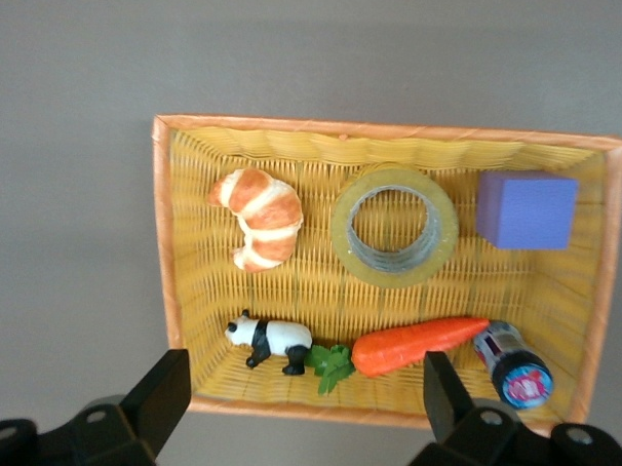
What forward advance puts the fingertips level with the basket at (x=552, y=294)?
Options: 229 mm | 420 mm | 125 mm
229 mm
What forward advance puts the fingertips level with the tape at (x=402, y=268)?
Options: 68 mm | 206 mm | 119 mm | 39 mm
206 mm
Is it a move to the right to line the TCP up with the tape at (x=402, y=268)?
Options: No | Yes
Yes
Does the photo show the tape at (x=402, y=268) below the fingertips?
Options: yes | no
no
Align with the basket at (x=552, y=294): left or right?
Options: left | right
right
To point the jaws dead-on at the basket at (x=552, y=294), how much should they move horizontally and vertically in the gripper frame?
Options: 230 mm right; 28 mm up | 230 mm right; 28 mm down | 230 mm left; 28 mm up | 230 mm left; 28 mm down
230 mm right; 28 mm down
